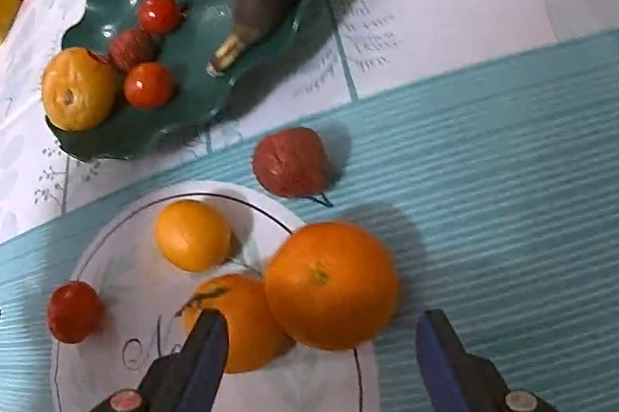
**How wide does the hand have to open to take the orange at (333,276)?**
45 mm

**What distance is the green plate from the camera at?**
231 mm

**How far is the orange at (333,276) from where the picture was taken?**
134 mm

